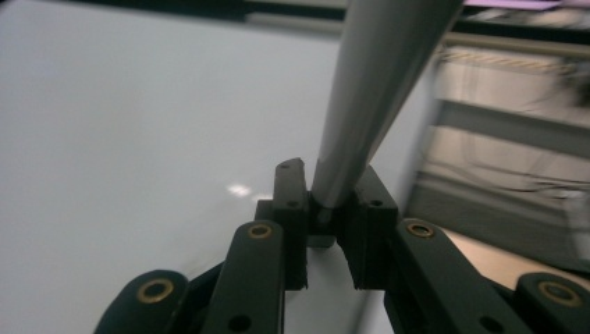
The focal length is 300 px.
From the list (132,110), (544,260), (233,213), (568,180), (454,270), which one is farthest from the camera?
(568,180)

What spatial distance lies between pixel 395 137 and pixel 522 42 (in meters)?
0.872

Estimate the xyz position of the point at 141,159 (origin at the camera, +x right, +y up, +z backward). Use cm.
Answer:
(-8.2, 0.4, -16.1)

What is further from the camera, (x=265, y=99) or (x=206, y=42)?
(x=206, y=42)

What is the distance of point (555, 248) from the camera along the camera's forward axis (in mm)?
1215

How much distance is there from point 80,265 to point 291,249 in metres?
0.130

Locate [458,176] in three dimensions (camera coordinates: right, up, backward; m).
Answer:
(0.829, -0.048, -1.522)

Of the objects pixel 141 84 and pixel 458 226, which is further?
pixel 458 226

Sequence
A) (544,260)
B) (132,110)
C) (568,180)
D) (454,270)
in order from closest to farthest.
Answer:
(454,270) → (132,110) → (544,260) → (568,180)

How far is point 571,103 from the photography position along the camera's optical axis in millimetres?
1449

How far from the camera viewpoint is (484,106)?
57.90 inches

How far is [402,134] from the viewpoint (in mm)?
122

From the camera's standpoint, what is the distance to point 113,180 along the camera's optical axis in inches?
6.39

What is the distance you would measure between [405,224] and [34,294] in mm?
182

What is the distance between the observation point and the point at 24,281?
0.509 feet

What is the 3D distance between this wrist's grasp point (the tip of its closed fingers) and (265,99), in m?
0.061

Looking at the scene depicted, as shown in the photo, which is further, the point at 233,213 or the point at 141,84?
the point at 141,84

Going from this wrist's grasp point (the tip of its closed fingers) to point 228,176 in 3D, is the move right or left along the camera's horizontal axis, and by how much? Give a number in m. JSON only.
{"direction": "left", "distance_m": 0.039}

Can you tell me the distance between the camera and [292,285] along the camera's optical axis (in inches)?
3.15

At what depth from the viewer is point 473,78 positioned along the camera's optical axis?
1.637 metres

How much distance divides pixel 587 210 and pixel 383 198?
185.8cm

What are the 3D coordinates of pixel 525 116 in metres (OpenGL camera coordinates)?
(1.035, 0.226, -1.345)

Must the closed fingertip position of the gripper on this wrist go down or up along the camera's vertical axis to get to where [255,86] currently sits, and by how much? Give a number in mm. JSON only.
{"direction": "up", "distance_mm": 48}

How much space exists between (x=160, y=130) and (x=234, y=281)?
5.21 inches

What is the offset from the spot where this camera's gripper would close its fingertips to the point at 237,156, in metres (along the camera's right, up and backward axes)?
(-0.036, 0.011, -0.031)

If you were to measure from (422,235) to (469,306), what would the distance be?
0.069 ft

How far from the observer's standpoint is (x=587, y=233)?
4.220 ft
